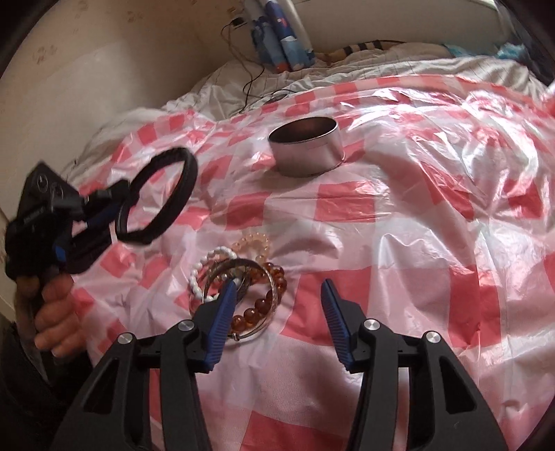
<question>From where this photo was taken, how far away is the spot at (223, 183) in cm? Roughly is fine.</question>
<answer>Approx. 32 cm</answer>
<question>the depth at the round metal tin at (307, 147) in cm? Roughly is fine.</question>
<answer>Approx. 23 cm</answer>
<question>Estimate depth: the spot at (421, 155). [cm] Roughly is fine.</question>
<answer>Approx. 17 cm</answer>
